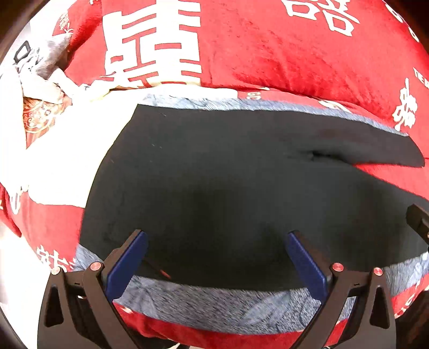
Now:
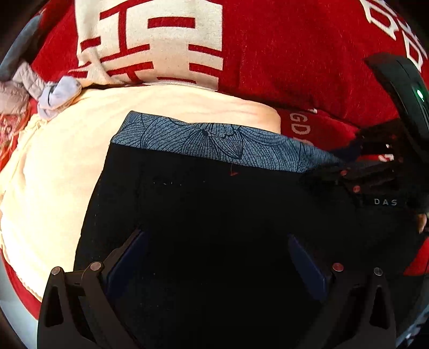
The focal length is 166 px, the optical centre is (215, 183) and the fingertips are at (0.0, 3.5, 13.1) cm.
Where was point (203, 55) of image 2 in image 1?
[189, 65]
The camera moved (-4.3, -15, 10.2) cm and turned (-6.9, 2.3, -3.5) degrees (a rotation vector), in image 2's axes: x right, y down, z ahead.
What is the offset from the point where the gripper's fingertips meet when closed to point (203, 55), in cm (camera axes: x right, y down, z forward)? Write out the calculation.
Same point in image 1: (189, 65)
Lens distortion: too large to triangulate
Depth by eye ≈ 20.3 cm
Right of the camera ≈ -1.9 cm
Down from the camera ≈ -20.0 cm
From the fingertips = (right, down, depth) − fingertips = (-1.9, -20.0, 20.3) − (0.0, 3.5, 13.1) = (-1.9, -23.5, 7.2) cm
Is that point where the fingertips would close? no
